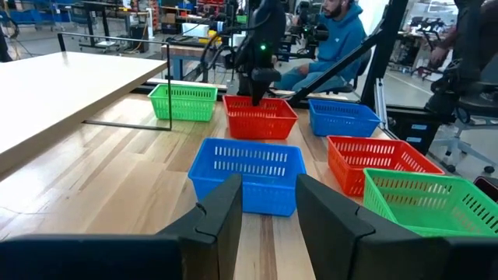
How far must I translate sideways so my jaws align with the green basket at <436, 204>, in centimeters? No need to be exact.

Right: 27 cm.

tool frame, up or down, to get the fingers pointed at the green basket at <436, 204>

Down.

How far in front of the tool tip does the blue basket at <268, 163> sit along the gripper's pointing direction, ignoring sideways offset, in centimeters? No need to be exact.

29 cm.

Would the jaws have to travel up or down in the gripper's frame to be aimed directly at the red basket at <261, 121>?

Down.

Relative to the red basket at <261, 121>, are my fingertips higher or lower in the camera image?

Lower.

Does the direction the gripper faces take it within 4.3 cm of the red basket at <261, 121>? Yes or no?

No.

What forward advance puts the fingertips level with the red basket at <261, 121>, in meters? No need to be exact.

0.42 m.

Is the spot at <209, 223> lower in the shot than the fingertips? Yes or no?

Yes.

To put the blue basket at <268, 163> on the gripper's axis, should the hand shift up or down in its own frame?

Down.

